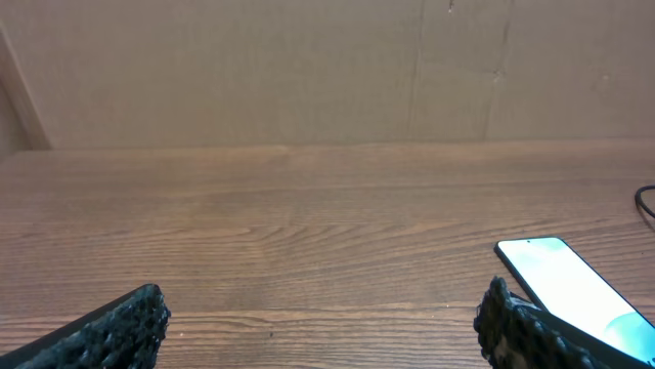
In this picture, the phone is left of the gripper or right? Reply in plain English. The phone is positioned to the gripper's right.
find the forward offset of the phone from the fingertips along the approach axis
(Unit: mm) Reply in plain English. Counting only the direction the gripper points, the phone is ahead of the jaw tips by 162 mm.
